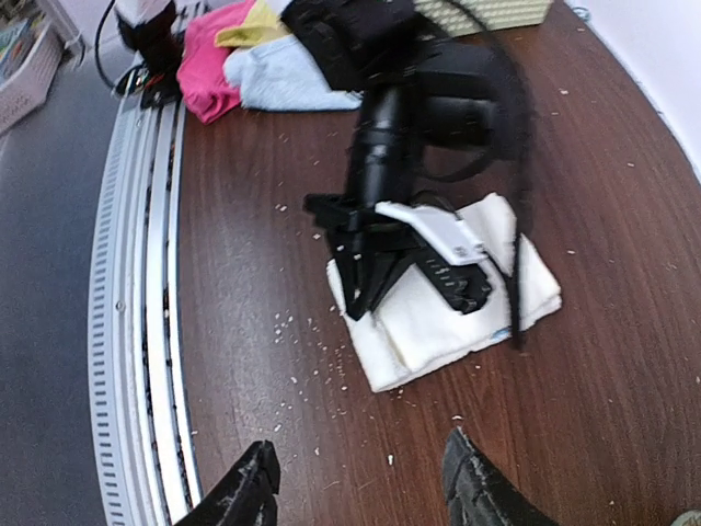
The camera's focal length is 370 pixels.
Distance from the fingertips to the towel at 414,334: 22.0cm.
